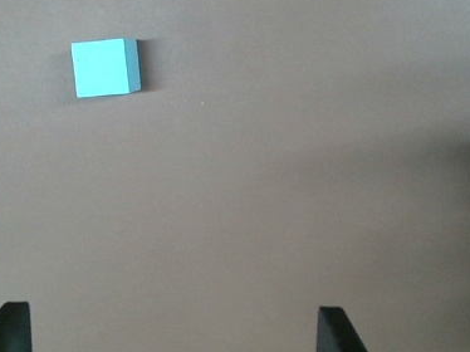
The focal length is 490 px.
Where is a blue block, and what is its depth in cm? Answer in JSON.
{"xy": [104, 69], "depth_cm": 52.4}
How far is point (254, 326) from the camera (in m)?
0.626
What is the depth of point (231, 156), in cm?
59.1
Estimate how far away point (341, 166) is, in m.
0.580
